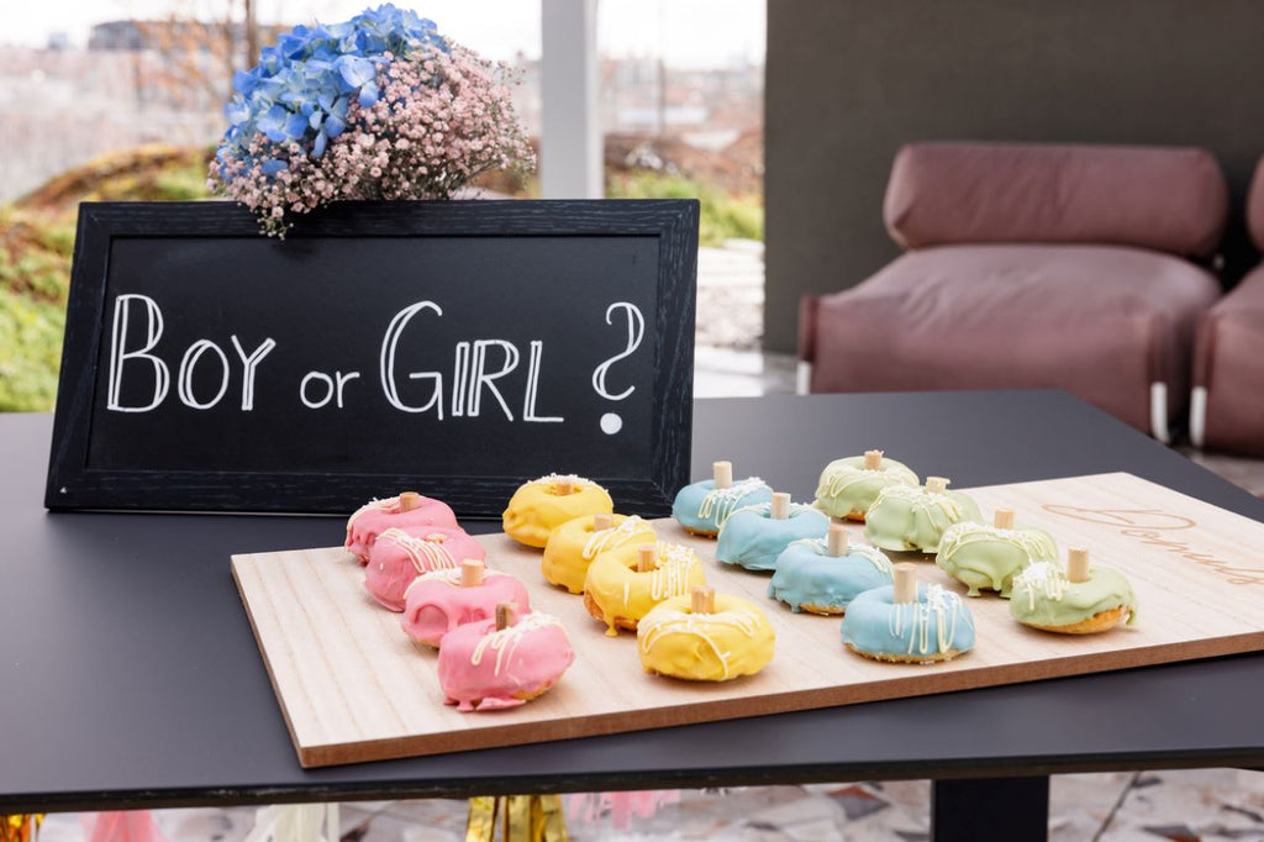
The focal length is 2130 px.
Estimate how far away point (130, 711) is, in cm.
116.4
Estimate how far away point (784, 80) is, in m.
5.402
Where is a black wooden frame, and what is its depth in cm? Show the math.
Position in the image: (358, 225)
Opposite edges: (59, 387), (691, 321)
Size in the image = √((691 − 59)² + (387 − 321)²) = 635 px
Real size ≈ 45.1 cm
Depth = focal length × real size ÷ size in the image = 2130 × 45.1 ÷ 635 = 151.3 cm
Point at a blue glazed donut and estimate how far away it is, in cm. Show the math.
Position in the image: (909, 626)
Opposite edges: (843, 625), (973, 626)
Size in the image = √((973 − 843)² + (626 − 625)²) = 130 px
Real size ≈ 7.2 cm
Depth = focal length × real size ÷ size in the image = 2130 × 7.2 ÷ 130 = 118.0 cm
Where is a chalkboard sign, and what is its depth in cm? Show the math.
Position in the image: (374, 353)
Opposite edges: (61, 373), (693, 332)
Size in the image = √((693 − 61)² + (373 − 332)²) = 633 px
Real size ≈ 45.2 cm
Depth = focal length × real size ÷ size in the image = 2130 × 45.2 ÷ 633 = 152.1 cm
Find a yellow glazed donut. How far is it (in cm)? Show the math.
Position in the image: (705, 640)
Opposite edges: (637, 640), (774, 637)
Size in the image = √((774 − 637)² + (640 − 637)²) = 137 px
Real size ≈ 7.4 cm
Depth = focal length × real size ÷ size in the image = 2130 × 7.4 ÷ 137 = 115.1 cm
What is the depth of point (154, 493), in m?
1.501
